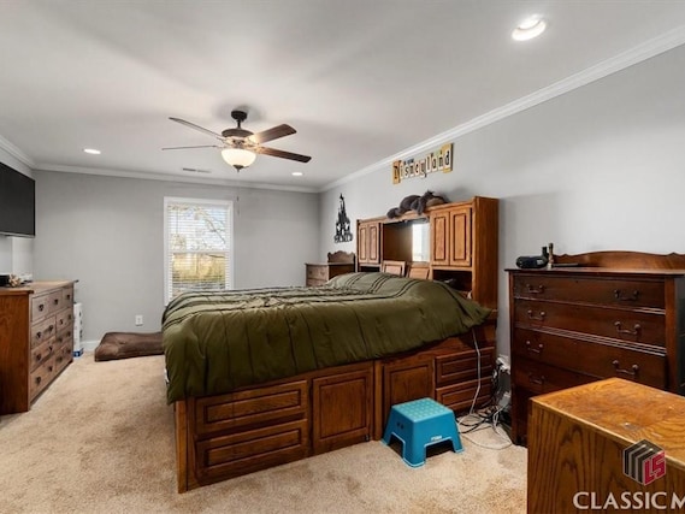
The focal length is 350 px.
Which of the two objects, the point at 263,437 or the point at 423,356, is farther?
the point at 423,356

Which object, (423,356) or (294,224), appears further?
(294,224)

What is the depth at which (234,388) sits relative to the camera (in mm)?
2023

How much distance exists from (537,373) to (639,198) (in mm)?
1252

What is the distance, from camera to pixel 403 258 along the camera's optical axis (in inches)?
162

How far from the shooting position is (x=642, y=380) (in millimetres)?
1794

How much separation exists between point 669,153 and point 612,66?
2.20 feet

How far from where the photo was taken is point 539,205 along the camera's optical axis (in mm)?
2760

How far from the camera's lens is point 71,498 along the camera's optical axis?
6.08ft

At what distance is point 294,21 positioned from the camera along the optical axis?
1.85m

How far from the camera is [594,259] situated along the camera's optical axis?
2.38 meters

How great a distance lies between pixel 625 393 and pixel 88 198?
5949mm

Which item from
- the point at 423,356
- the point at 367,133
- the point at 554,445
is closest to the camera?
the point at 554,445

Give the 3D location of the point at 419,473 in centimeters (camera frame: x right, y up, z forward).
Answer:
(45, -128, 209)

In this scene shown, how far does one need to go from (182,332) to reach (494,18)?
2377 millimetres

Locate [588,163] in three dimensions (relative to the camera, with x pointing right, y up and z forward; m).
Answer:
(1.68, 0.64, 2.45)

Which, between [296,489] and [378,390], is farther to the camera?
[378,390]

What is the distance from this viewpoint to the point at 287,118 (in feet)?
10.3

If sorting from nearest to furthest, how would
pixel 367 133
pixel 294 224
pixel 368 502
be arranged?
pixel 368 502, pixel 367 133, pixel 294 224

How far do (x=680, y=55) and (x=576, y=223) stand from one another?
106 centimetres

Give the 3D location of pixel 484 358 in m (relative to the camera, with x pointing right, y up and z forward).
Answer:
(1.19, -0.85, 2.98)

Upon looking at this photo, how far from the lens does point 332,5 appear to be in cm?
175

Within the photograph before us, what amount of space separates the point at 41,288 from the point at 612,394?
4.29 m
